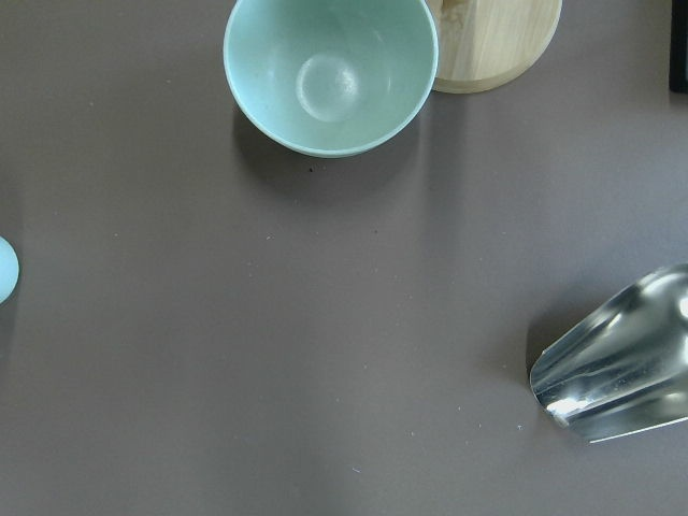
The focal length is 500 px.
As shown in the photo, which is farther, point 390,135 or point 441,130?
point 441,130

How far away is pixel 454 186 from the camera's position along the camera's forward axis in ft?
1.202

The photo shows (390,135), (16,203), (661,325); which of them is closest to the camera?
(390,135)

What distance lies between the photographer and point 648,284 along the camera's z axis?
33.7 centimetres

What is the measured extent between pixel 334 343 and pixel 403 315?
0.054 metres

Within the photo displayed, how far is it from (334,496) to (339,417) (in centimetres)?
5.4

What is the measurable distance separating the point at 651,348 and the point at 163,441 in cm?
34.7

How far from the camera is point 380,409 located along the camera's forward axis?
0.355 meters

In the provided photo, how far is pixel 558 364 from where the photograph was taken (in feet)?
1.140

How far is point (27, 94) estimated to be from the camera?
371 millimetres

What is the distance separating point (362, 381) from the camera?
0.356 m

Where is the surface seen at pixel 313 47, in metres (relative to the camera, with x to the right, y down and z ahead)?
(-0.023, -0.152, 0.362)

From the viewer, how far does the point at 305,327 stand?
1.177 ft

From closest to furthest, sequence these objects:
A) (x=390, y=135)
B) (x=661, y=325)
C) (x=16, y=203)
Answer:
(x=390, y=135) → (x=661, y=325) → (x=16, y=203)

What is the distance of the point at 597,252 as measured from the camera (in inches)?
14.29

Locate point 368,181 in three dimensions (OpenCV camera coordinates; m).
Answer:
(0.017, -0.056, 0.367)

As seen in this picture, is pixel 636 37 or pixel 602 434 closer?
pixel 602 434

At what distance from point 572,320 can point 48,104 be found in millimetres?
418

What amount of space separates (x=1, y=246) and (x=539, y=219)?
38.2cm

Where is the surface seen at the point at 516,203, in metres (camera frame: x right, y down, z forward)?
(0.126, -0.039, 0.365)

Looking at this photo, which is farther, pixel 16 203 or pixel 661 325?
pixel 16 203

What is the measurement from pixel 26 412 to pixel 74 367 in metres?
0.047

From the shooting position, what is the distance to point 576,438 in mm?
354
